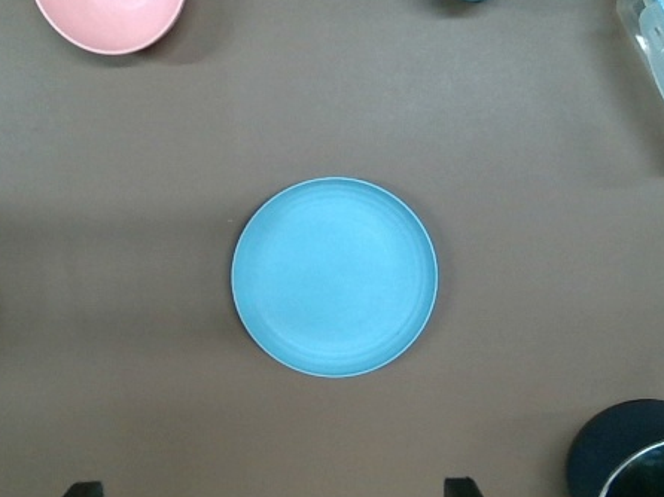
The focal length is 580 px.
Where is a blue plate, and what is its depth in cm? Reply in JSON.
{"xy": [335, 277], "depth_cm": 57.3}
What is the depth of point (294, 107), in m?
0.54
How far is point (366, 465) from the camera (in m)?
0.62
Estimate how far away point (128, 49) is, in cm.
49.6
